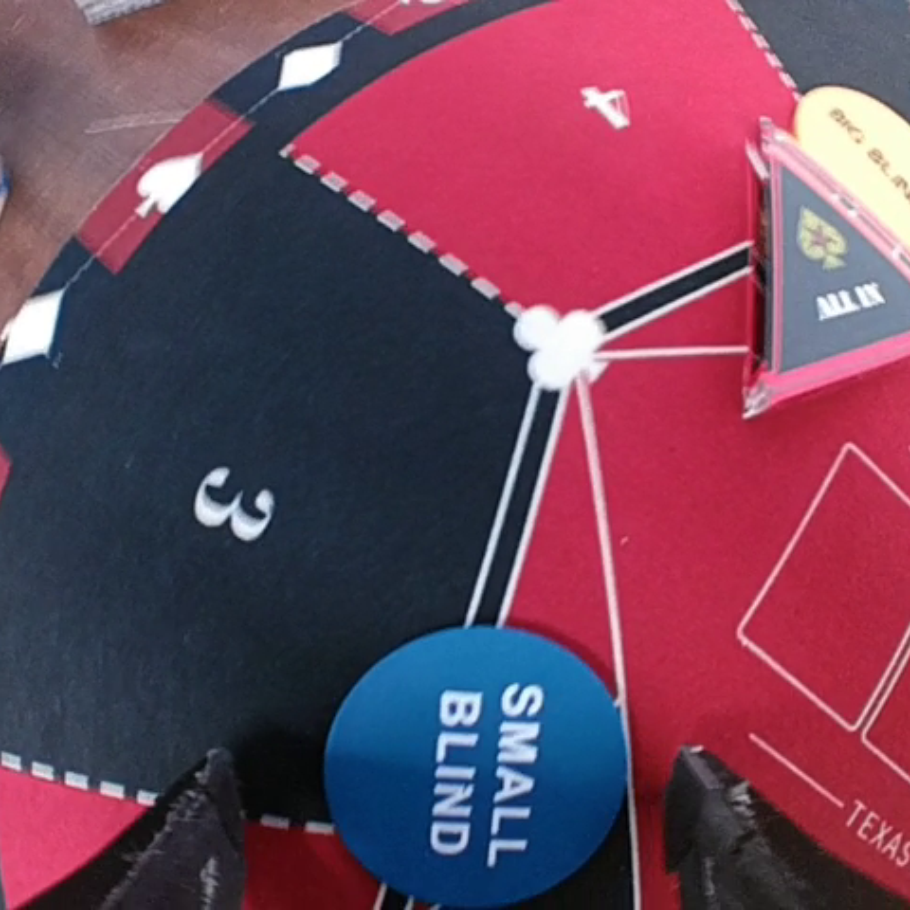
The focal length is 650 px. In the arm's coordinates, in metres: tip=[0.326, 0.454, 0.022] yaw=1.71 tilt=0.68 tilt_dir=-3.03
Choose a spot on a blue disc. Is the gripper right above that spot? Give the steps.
Blue disc: pixel (478, 749)
Where the gripper would land: (457, 794)
Offset right in the image ≈ 0.004 m
Offset up in the image ≈ 0.008 m
Image right, in the arm's axes = (cos(yaw), sin(yaw)) = (cos(1.71), sin(1.71)) = (-0.139, 0.990)
Image up, in the arm's axes = (-sin(yaw), cos(yaw)) = (-0.990, -0.139)
Move = offset right × image right + offset up × image up = 0.004 × (-0.139, 0.990) + 0.008 × (-0.990, -0.139) = (-0.008, 0.003) m
New position = tip + move = (0.326, 0.454) + (-0.008, 0.003) = (0.318, 0.457) m
Distance to move = √((-0.008)² + 0.003²) = 0.009 m
Lined up (within 0.02 m)? 0.009 < 0.02, so yes
